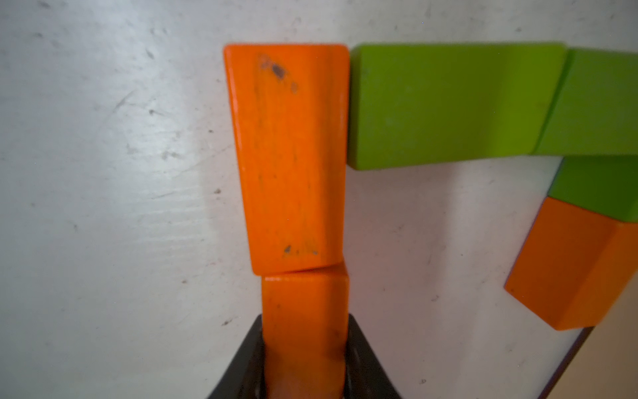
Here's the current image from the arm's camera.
How big a vertical shift, in the gripper's own frame, aims the gripper at the orange block seen at (290, 155)? Answer: up by 0.071 m
